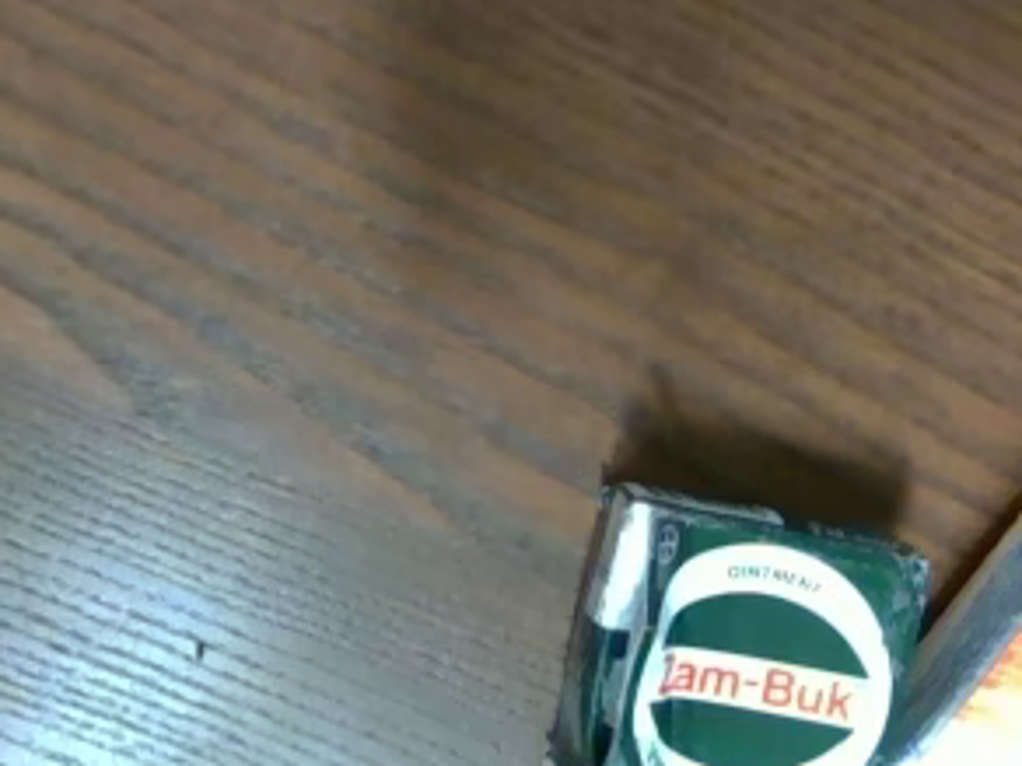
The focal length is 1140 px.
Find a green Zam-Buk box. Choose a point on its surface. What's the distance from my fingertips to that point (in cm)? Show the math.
Where the fingertips would meet: pixel (500, 726), depth ≈ 9.5 cm
Green Zam-Buk box: pixel (750, 613), depth ≈ 21.4 cm
Ahead = object depth - fingertip depth = 21.4 - 9.5 = 11.9 cm
Right of the fingertips ≈ 4.6 cm
Down from the fingertips ≈ 2.1 cm
Total distance = √(ahead² + right² + down²) = √(11.9² + 4.6² + 2.1²) = 12.9 cm
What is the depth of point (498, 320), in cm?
23.7
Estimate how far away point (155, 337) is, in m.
0.232
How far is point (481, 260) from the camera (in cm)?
23.6
